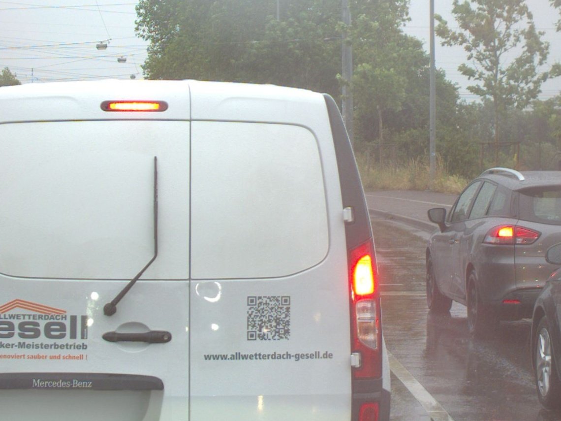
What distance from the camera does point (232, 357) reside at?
5.77 m

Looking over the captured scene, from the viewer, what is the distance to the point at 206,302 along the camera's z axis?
576cm

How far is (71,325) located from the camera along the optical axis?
5765 mm

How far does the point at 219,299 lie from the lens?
5.79m

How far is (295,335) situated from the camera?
5844mm

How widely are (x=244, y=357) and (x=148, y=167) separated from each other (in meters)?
0.73

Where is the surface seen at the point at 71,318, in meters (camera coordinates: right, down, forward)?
(-0.72, 0.37, 5.77)

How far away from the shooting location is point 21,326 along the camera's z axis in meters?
5.77

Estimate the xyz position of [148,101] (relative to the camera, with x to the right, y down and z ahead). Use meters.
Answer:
(-0.46, -0.38, 5.86)

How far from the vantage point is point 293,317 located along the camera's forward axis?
19.0 ft

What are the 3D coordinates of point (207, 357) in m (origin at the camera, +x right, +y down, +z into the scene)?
(-0.25, 0.50, 5.76)

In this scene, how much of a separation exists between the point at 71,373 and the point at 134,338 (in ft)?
0.82

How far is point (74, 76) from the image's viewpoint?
5.80 m

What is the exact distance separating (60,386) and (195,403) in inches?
18.3

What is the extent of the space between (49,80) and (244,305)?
1.02m

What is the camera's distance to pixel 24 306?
5.76m

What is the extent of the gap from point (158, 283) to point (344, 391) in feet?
2.43

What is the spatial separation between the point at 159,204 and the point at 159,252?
17 cm
